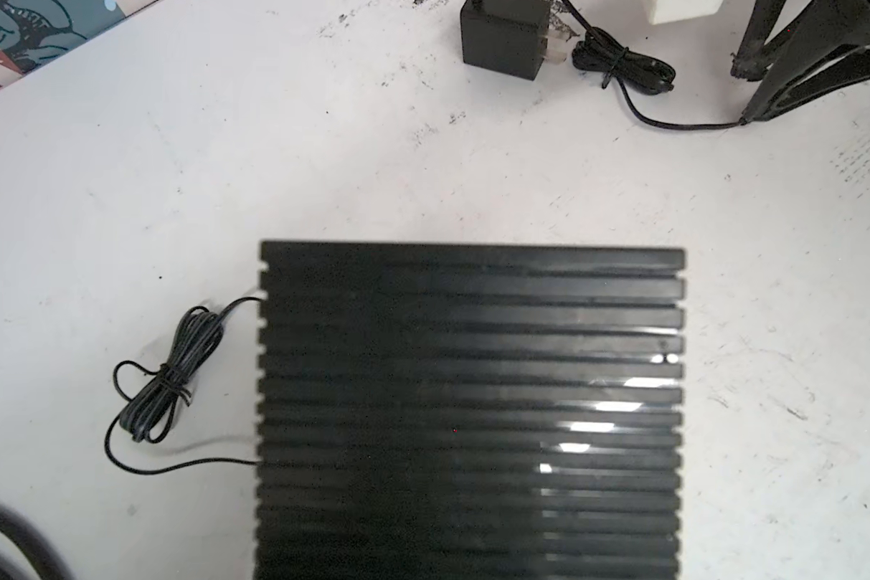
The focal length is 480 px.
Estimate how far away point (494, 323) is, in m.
0.071
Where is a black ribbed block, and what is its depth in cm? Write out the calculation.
Location: (527, 531)
Opposite edges: (259, 498), (677, 507)
Span in the image = √((677 − 259)² + (507 − 498)²) = 418 px
Physical span ≈ 6.1 cm
Distance from the camera = focal length × physical span ÷ span in the image = 480 × 6.1 ÷ 418 = 7.0 cm
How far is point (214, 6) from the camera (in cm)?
36.2
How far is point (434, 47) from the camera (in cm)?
32.5
